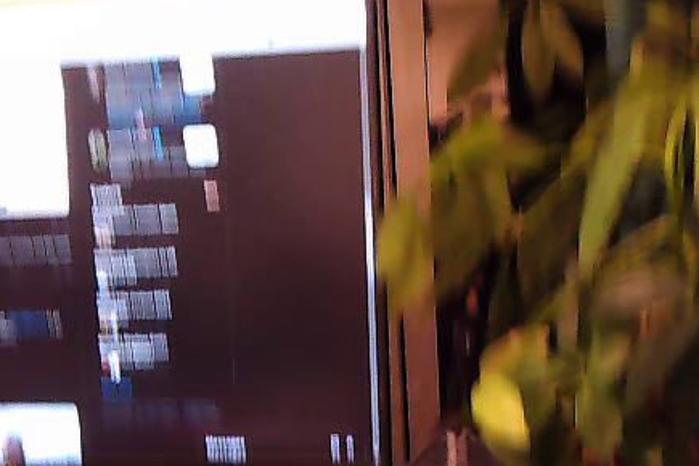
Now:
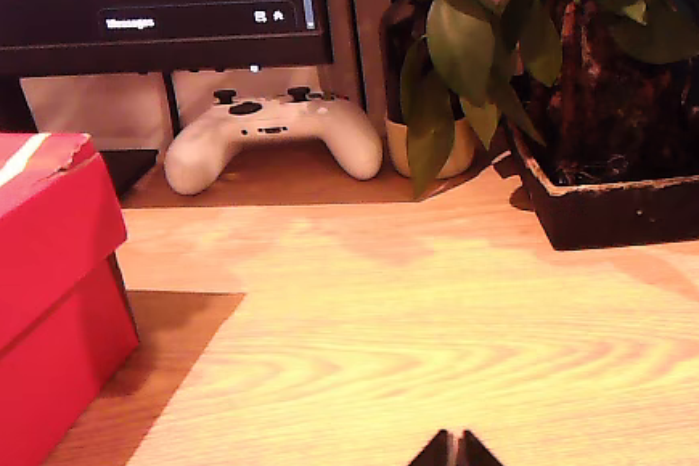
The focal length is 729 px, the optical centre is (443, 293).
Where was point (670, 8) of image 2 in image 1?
[684, 453]
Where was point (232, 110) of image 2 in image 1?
out of view
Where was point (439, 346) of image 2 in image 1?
out of view
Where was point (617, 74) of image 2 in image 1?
out of view
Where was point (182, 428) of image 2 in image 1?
out of view
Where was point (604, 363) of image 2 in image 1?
out of view
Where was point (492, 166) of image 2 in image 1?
out of view
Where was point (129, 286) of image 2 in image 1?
out of view
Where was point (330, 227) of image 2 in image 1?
out of view
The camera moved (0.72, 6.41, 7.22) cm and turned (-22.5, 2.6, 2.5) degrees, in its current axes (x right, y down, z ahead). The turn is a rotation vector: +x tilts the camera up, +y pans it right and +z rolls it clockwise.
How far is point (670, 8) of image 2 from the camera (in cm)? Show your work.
Match in image 1: (684, 453)
Lens distortion: small
With the camera's turn undone = (684, 453) rotated by (22.5, -2.6, -2.5) degrees = (647, 153)
Disparity in y = 153 - 8 = 145 px
Pixels from centre = 153 - 293 = -140 px
Depth = (focal length * move down - pixels from centre * move ahead) / disparity = (729 * 6.41 - (-140) * 7.22) / 145 = (4672.89 - (-1010.8)) / 145 = 5683.69 / 145 = 39.2 cm
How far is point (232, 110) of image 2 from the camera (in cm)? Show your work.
Match in image 1: out of view, so can't triangulate
Depth by eye ~ 55.6 cm
